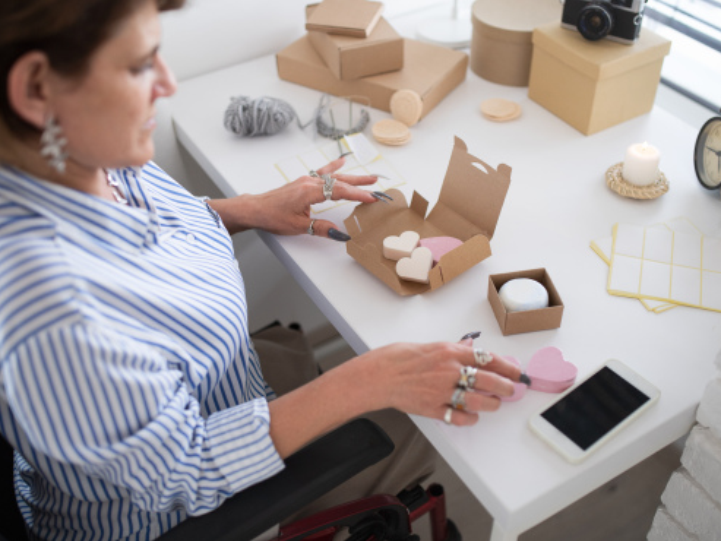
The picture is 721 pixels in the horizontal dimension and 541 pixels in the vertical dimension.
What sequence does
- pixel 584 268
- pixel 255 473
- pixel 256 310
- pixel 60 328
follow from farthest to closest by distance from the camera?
1. pixel 256 310
2. pixel 584 268
3. pixel 255 473
4. pixel 60 328

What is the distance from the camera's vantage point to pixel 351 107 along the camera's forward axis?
1.46 metres

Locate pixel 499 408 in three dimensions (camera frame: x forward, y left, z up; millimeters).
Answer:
(926, -170, -169)

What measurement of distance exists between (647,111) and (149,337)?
1027 millimetres

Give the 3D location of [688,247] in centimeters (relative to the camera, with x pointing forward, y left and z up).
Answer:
(113, -49, 3)

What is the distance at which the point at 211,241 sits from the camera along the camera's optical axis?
3.57ft

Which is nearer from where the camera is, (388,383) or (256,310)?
(388,383)

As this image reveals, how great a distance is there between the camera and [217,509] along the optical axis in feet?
2.94

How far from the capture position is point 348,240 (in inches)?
44.9

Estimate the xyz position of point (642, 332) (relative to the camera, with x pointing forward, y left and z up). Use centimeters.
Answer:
(101, -37, -8)

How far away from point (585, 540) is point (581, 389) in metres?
0.72

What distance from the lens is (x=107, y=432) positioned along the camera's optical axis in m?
0.79

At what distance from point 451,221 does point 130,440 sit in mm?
591

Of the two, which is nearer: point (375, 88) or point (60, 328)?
point (60, 328)

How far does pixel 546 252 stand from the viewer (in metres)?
1.13

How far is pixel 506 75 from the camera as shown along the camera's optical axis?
4.94 ft

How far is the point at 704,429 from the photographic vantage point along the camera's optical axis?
38.0 inches

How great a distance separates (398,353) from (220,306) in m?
0.23

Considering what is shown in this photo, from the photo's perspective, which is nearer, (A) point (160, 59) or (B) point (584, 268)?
(A) point (160, 59)

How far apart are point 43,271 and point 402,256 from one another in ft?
1.69

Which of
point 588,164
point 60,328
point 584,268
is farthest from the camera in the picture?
point 588,164

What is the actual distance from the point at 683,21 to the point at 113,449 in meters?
1.55

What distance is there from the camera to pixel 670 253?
112 centimetres
